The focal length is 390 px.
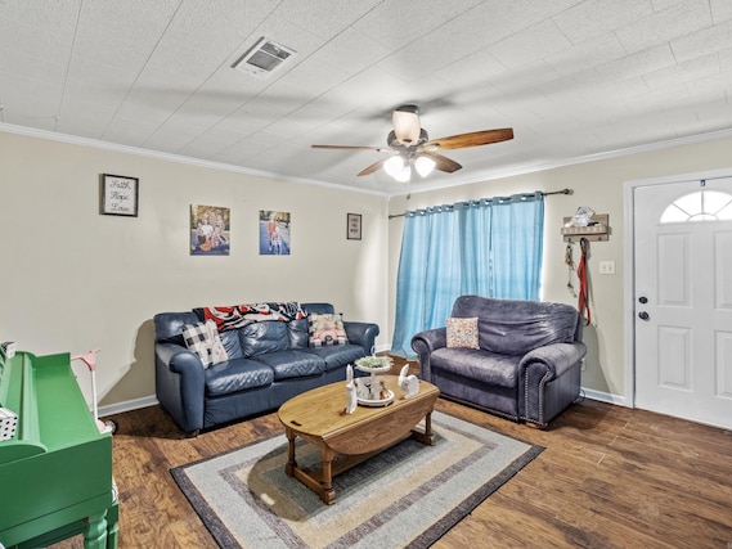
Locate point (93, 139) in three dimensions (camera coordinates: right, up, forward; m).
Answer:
(-2.33, 1.15, 3.22)

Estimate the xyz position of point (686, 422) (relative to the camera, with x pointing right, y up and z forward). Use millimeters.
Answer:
(2710, -1255, 3433)

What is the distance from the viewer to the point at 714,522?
2.11m

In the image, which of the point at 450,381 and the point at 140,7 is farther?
the point at 450,381

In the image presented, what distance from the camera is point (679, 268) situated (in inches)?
138

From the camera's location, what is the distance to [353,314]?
17.8 ft

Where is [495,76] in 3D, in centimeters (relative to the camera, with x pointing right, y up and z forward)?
(73, 112, 224)

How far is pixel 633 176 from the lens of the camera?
3701 millimetres

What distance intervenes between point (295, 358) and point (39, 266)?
223 cm

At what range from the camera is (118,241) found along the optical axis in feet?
11.2

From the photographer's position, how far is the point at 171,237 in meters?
3.72

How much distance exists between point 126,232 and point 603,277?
4.52 m

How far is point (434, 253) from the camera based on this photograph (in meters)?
5.13

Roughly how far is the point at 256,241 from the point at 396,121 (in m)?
2.45

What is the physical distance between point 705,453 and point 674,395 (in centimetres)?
77

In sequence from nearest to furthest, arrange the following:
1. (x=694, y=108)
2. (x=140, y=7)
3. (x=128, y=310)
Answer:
(x=140, y=7) → (x=694, y=108) → (x=128, y=310)

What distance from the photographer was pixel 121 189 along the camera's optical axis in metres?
3.41

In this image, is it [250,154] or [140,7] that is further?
[250,154]

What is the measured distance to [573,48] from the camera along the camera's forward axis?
6.45 feet

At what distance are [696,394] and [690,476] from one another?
3.95ft

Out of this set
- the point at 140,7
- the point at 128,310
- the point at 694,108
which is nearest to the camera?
the point at 140,7

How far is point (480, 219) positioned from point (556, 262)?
38.3 inches

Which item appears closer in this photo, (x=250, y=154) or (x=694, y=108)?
(x=694, y=108)
